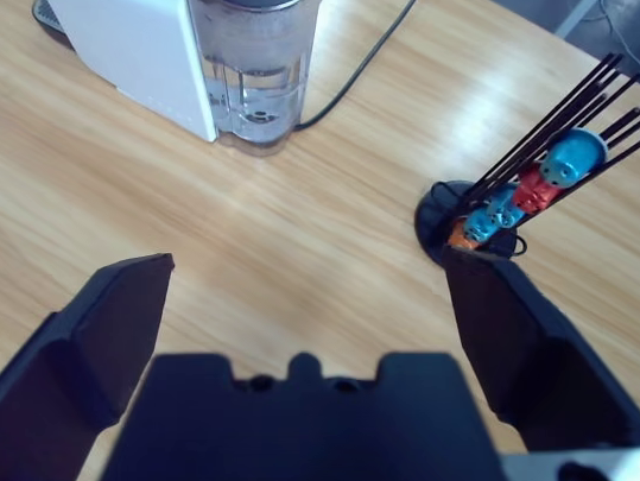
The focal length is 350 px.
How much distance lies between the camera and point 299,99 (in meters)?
0.367

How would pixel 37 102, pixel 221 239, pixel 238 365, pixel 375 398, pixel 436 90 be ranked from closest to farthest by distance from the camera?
pixel 375 398 < pixel 238 365 < pixel 221 239 < pixel 37 102 < pixel 436 90

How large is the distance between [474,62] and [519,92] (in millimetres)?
69

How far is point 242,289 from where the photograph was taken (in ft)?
1.099

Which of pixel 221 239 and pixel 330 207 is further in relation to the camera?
pixel 330 207

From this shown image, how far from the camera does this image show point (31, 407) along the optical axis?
0.198 feet

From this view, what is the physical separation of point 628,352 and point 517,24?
450 millimetres

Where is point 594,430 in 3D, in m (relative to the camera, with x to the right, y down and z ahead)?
(0.050, 0.035, 0.062)

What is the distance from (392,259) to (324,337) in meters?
0.109

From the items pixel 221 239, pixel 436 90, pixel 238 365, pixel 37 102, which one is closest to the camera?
pixel 238 365

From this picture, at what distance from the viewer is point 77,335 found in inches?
2.72

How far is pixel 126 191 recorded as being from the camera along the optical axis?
356 millimetres

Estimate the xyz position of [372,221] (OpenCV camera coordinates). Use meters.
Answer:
(0.056, -0.020, 0.382)

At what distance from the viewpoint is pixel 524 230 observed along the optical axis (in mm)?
403

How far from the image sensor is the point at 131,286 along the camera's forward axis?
9.3 cm

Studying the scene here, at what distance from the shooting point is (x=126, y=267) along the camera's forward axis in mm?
93

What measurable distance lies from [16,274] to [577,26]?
7.780ft

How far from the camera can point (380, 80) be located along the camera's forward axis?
17.90 inches

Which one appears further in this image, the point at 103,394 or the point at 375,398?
the point at 103,394

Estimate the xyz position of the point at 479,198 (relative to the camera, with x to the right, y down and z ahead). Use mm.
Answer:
(141, -36, 322)

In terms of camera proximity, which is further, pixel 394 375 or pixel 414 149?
pixel 414 149

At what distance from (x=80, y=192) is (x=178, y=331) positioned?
17.4 cm

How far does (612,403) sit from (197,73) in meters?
0.333
